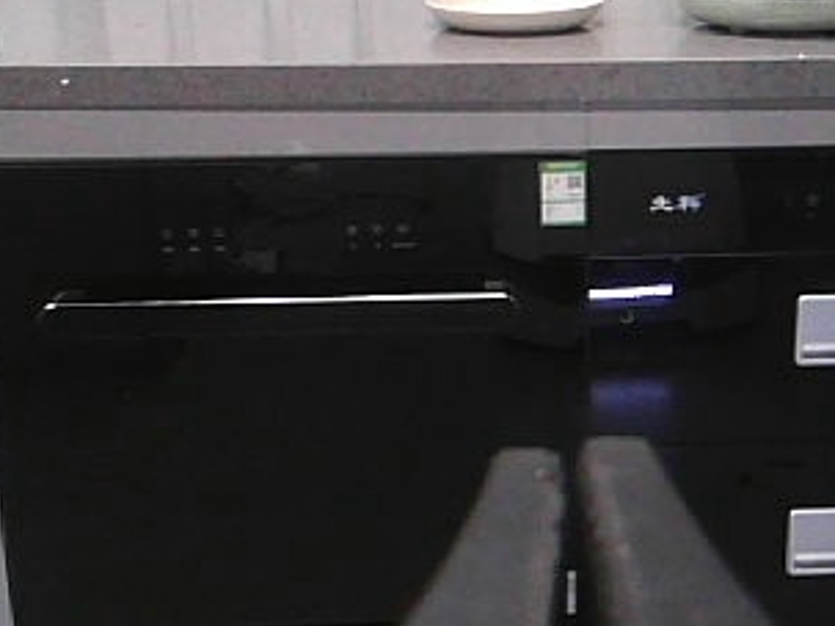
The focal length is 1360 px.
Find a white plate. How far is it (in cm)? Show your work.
Position in the image: (467, 9)
Endpoints: (431, 11), (596, 11)
Size in the image = 596 - 431 = 165 px
Real size ≈ 17.3 cm
Depth = focal length * real size / size in the image = 1360 * 17.3 / 165 = 142.6 cm
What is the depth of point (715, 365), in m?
1.368
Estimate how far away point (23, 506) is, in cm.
136.1
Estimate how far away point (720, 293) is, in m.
1.347
